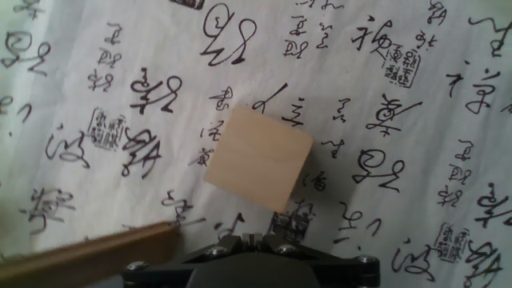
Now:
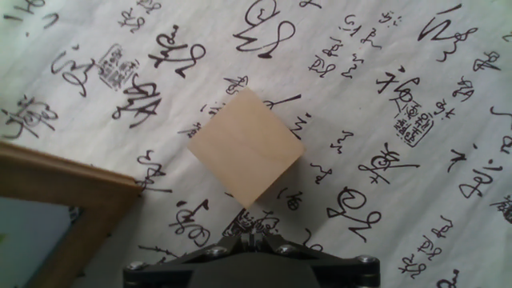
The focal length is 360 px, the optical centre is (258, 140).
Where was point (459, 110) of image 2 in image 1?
[440, 34]
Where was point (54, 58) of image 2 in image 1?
[44, 144]
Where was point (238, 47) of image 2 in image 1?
[209, 63]
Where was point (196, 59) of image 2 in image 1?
[176, 91]
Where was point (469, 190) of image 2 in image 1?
[476, 105]
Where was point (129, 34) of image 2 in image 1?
[103, 94]
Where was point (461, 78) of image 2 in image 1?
[429, 3]
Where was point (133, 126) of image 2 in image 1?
[144, 175]
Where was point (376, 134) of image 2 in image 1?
[371, 90]
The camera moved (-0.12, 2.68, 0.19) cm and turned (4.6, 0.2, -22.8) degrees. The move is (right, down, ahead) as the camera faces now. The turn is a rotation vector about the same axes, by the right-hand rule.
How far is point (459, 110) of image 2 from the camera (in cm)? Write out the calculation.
Match in image 1: (440, 34)
Lens distortion: small
Corrected for the turn = (440, 34) rotated by (-4.6, -0.2, 22.8) degrees = (457, 141)
Shift in y = 141 - 110 = 31 px
Pixels from centre = 141 - 140 = 1 px
Depth = (focal length * move down - pixels from centre * move ahead) / shift = (360 * 2.68 - 1 * 0.19) / 31 = (964.8 - 0.19) / 31 = 964.61 / 31 = 31.1 cm
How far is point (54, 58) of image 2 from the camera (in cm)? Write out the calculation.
Match in image 1: (44, 144)
Lens distortion: small
Corrected for the turn = (44, 144) rotated by (-4.6, -0.2, 22.8) degrees = (53, 89)
Shift in y = 89 - 58 = 31 px
Pixels from centre = 89 - 140 = -51 px
Depth = (focal length * move down - pixels from centre * move ahead) / shift = (360 * 2.68 - (-51) * 0.19) / 31 = (964.8 - (-9.69)) / 31 = 974.49 / 31 = 31.4 cm
